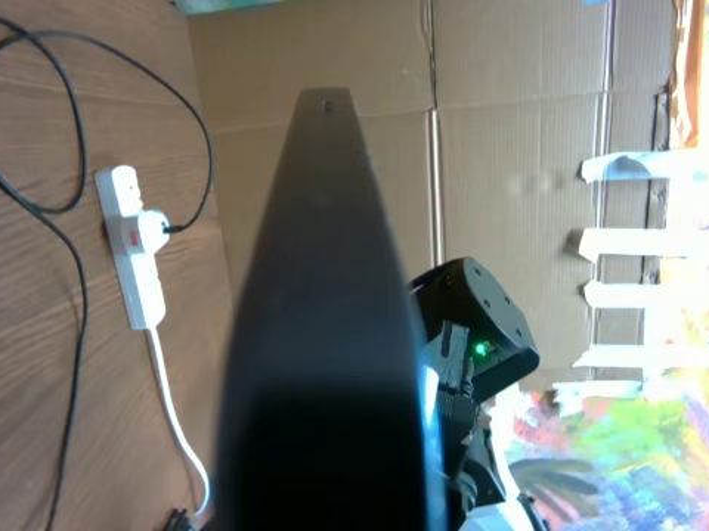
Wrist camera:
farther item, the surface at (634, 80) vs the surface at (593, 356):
The surface at (593, 356)
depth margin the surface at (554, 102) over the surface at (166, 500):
0.83 meters
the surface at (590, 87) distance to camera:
0.88 meters
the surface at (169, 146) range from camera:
0.75 meters
